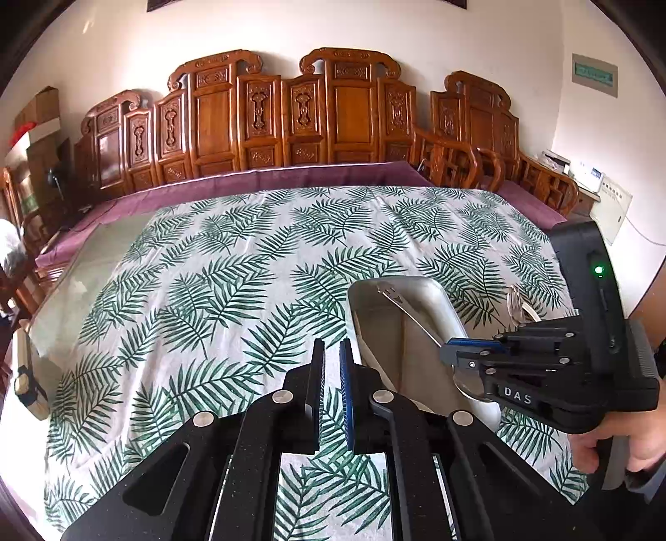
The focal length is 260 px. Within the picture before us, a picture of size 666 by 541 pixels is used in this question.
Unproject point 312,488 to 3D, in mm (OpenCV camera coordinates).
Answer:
(-18, 185, 176)

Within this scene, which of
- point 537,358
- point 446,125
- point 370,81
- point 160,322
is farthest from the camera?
point 446,125

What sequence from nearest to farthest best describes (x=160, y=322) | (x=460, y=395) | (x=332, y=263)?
(x=460, y=395) → (x=160, y=322) → (x=332, y=263)

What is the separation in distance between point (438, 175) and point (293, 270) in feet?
2.98

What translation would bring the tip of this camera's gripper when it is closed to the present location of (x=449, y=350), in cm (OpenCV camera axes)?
(9.8, 2.2, 6.4)

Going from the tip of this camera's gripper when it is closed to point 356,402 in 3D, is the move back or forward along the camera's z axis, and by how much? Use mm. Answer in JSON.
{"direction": "back", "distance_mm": 52}

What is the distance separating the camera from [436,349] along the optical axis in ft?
0.95

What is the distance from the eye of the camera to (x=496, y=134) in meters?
1.16

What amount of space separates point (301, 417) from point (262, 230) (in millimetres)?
453

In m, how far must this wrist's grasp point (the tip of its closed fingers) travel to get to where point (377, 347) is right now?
0.18

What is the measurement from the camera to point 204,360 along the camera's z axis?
0.892 feet

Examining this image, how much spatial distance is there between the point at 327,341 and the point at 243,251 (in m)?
0.24

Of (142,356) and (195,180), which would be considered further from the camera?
(195,180)

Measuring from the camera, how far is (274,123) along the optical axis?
1049mm

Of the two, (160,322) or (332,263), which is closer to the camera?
(160,322)

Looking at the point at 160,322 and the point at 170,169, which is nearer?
the point at 160,322

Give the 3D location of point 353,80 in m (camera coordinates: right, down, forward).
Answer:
(0.104, -1.014, 0.985)

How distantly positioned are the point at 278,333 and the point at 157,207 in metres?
0.95

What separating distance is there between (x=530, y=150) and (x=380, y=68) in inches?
49.40

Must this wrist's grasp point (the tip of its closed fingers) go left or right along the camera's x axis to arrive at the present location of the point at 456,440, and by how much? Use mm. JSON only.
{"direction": "right", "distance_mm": 36}

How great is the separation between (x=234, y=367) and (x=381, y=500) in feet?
0.69

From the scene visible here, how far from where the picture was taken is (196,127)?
3.229 feet

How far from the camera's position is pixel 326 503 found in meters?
0.17

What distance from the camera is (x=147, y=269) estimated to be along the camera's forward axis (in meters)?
0.40

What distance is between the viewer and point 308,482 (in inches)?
7.10

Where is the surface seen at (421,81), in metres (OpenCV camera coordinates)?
(0.489, -1.115, 1.022)

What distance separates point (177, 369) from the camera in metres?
0.26
